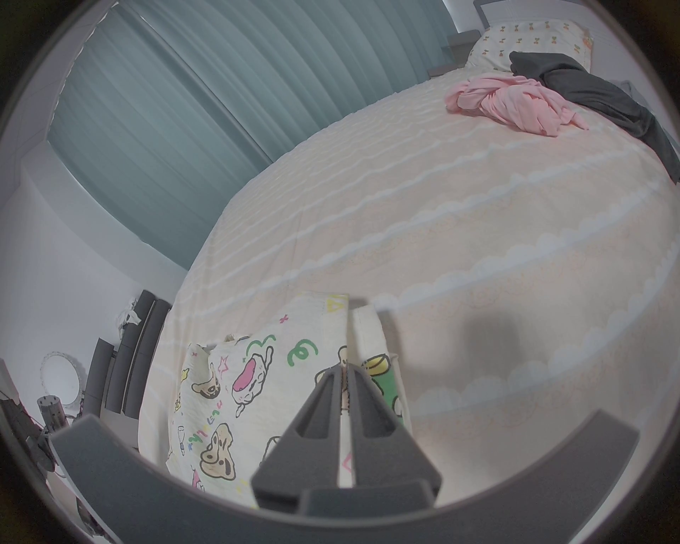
Point (489, 203) sits fourteen centimetres from the camera.
The estimated distance from point (267, 281) to point (442, 125) is forty-two centimetres.
Measured from the camera, point (442, 125) is twenty-six centimetres away.
